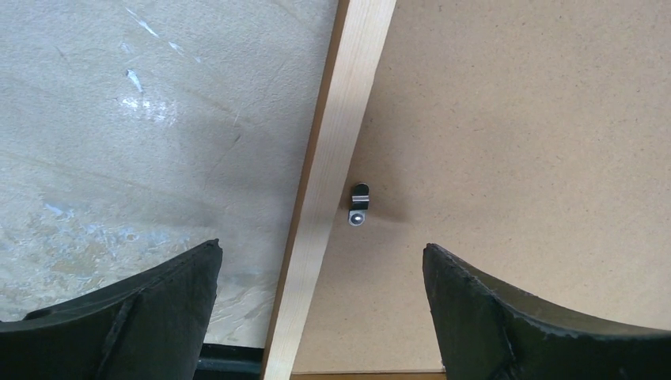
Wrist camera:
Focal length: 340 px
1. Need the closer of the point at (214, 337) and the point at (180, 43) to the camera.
The point at (180, 43)
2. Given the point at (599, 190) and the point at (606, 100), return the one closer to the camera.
The point at (606, 100)
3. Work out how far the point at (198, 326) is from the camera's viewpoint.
Roughly 12.1 cm
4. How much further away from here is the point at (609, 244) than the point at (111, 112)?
Roughly 8.5 cm
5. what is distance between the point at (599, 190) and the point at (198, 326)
Roughly 21.2 cm
